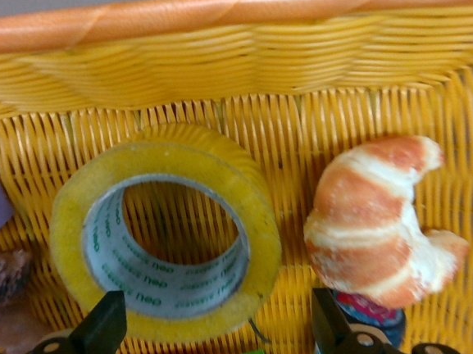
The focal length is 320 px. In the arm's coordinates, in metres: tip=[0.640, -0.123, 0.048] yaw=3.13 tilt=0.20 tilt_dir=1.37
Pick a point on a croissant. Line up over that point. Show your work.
Croissant: at (378, 218)
Spot straight below the gripper: (220, 288)
Error right in the picture ≈ 0.078 m
Error up in the picture ≈ 0.042 m
Picture right, in the arm's axes = (cos(yaw), sin(yaw)) = (cos(3.13), sin(3.13)) = (-1.000, 0.012)
Picture up, in the arm's axes = (-sin(yaw), cos(yaw)) = (-0.012, -1.000)
Move = error right * picture right + error up * picture up = 0.078 * (-1.000, 0.012) + 0.042 * (-0.012, -1.000) = (-0.079, -0.041) m
Goal = tip + move = (0.640, -0.123) + (-0.079, -0.041) = (0.561, -0.164) m
Distance to move = sqrt((-0.079)^2 + (-0.041)^2) = 0.089 m
Lined up before the move (within 0.02 m)? 0.089 >= 0.02, so no
